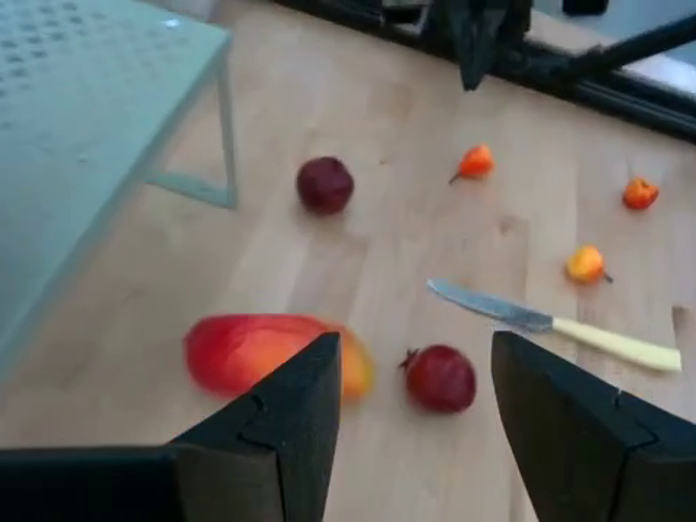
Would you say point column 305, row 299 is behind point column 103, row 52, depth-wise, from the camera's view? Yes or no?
yes

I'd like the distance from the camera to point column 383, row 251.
about 39.0 cm

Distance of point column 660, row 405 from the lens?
about 35.2 cm

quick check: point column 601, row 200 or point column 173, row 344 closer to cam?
point column 173, row 344

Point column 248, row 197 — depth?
about 39.9 cm

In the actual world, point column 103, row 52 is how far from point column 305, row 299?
about 19.9 cm

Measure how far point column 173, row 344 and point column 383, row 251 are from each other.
about 17.5 cm

